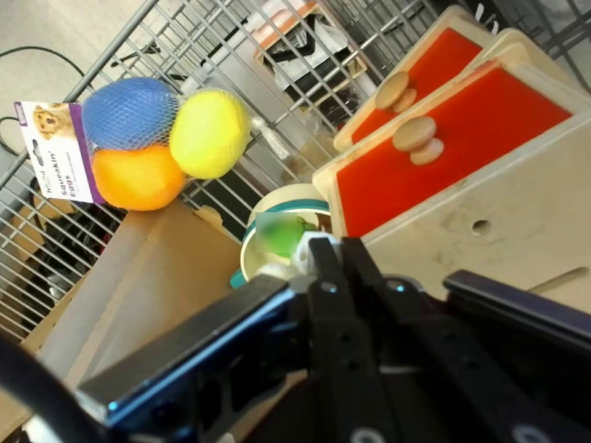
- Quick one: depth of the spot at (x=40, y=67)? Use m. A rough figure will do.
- 1.08 m
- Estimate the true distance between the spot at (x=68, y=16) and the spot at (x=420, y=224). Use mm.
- 1108 mm
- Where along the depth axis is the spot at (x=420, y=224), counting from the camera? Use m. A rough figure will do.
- 0.21 m
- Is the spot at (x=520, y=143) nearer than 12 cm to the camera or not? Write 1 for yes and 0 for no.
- 0
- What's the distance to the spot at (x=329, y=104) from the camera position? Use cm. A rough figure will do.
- 78 cm
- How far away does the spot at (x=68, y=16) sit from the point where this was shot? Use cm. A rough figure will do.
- 102 cm
